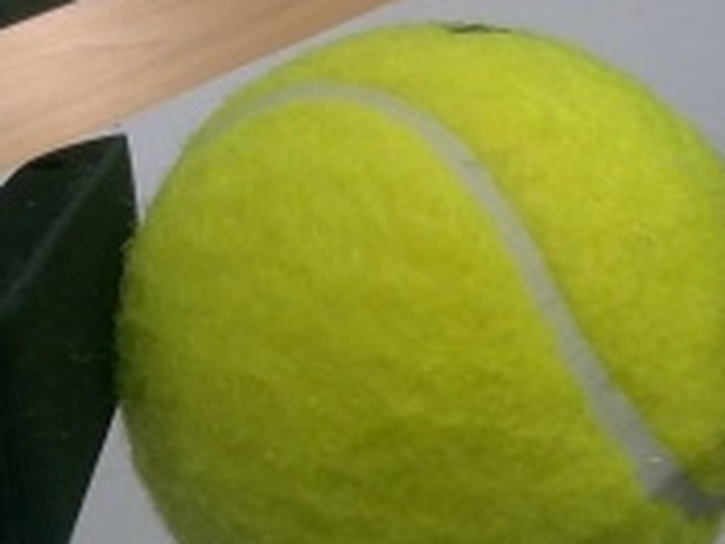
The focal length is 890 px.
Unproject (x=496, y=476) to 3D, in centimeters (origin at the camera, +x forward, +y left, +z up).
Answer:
(7.7, -1.2, -1.8)

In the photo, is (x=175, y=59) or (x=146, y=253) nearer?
(x=146, y=253)

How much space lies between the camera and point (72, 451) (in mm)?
90

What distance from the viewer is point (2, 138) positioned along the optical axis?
37.0cm

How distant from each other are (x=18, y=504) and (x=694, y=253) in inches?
2.63

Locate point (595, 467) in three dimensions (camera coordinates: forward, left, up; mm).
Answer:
(78, -20, -17)

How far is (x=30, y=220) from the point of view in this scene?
89 millimetres

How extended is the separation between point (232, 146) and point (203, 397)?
2.5 centimetres

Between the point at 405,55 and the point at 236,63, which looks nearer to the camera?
the point at 405,55

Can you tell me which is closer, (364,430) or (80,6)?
(364,430)

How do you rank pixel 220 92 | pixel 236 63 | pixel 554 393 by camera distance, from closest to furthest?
pixel 554 393, pixel 220 92, pixel 236 63

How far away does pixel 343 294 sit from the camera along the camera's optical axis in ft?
0.26

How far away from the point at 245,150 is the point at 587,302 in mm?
36

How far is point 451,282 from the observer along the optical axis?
77 mm

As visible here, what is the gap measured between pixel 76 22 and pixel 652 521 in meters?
0.39

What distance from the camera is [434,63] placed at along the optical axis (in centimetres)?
8.9

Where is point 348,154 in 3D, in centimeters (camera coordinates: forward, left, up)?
(8.3, 0.1, 1.1)

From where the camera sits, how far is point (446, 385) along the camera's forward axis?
77 millimetres

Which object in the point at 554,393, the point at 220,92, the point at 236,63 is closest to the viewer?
the point at 554,393

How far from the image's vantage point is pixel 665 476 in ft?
0.27

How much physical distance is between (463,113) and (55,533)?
0.06 meters

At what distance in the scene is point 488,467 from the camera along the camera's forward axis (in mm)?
77

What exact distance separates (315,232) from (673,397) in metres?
0.04
